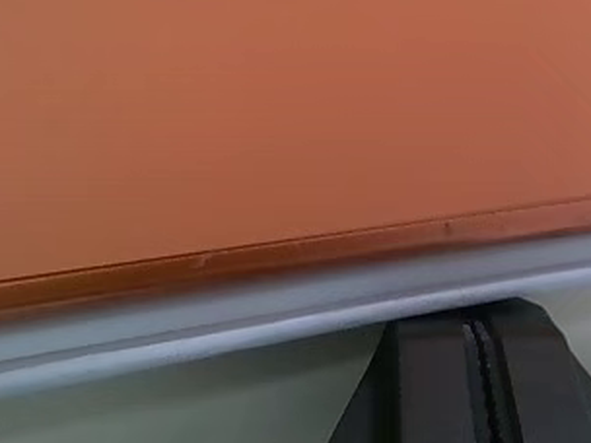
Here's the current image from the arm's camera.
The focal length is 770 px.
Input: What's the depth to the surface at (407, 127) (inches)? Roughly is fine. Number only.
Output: 3
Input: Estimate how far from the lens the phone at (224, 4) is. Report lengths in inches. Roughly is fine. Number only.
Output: 3
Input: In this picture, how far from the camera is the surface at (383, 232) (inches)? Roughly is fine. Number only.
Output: 3
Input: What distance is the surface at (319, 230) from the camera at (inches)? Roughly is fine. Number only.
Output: 3
